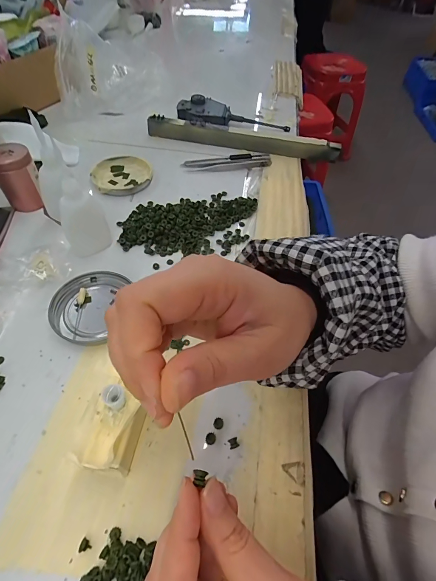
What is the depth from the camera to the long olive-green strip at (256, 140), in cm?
47.7
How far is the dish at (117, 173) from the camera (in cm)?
42.5
